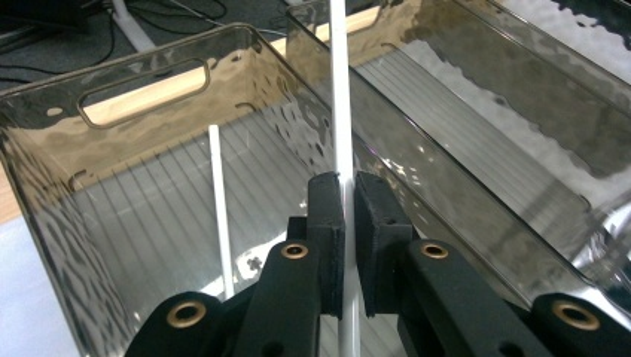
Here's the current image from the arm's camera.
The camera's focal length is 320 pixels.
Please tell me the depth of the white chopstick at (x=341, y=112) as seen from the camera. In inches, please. 4.8 inches.
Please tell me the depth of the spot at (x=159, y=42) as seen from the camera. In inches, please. 50.0 inches.
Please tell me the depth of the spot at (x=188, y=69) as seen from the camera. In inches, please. 8.7 inches.
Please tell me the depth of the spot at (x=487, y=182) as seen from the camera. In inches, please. 10.8 inches.
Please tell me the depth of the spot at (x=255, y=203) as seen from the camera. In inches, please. 9.2 inches.
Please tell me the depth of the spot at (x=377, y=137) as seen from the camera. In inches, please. 8.8 inches.
